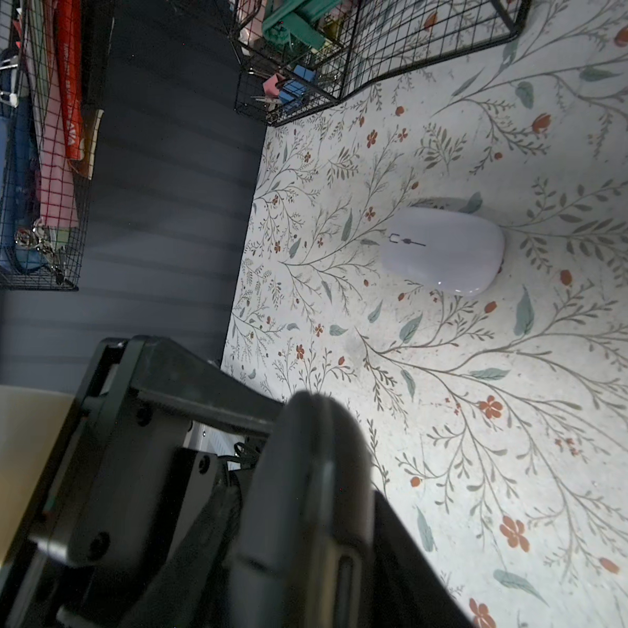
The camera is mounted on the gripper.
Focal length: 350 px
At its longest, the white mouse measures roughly 0.098 m.
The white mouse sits 0.268 m from the camera.
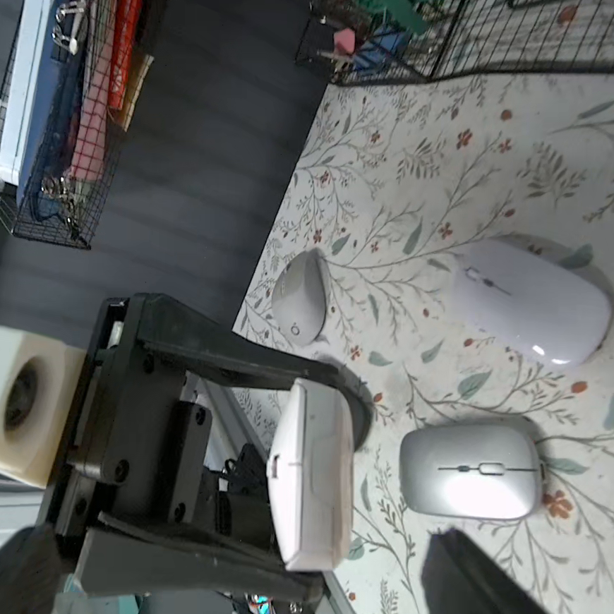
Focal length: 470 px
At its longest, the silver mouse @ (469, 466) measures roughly 0.099 m.
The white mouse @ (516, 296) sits 0.313 m from the camera.
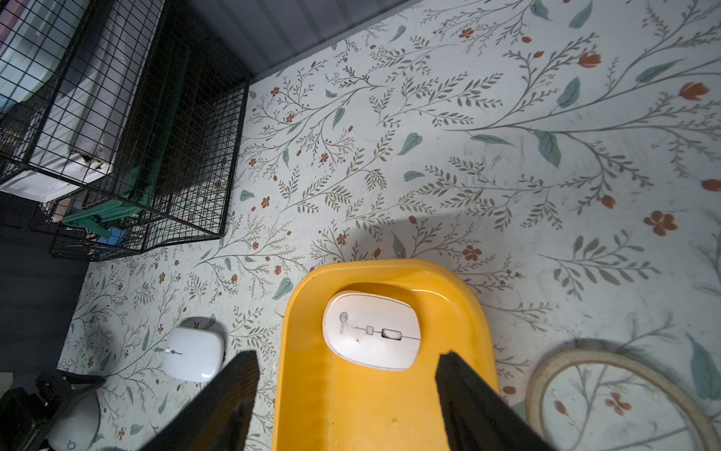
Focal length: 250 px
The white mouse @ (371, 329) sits 0.224 m from the camera.
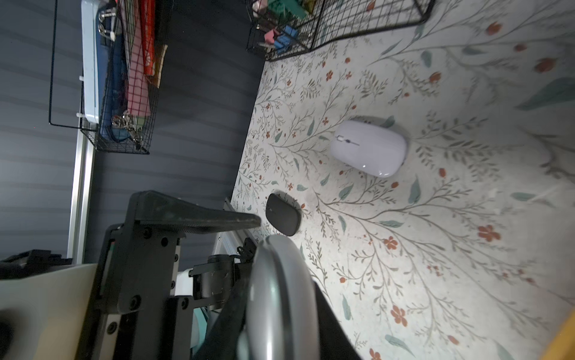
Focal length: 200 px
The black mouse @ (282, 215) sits 0.397 m from the camera.
